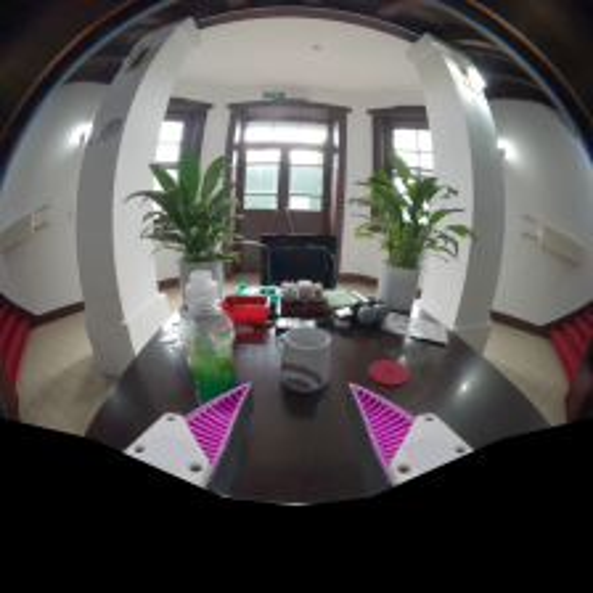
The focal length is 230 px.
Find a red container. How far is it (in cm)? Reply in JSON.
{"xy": [250, 311], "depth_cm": 62.2}
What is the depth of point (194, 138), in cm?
277.0
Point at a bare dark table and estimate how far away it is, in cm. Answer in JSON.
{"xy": [305, 456], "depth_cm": 26.2}
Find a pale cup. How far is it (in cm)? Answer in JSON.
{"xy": [308, 358], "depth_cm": 37.6}
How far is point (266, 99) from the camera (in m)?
2.675
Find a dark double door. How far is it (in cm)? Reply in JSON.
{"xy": [284, 181], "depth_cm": 360.5}
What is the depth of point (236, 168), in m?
3.429
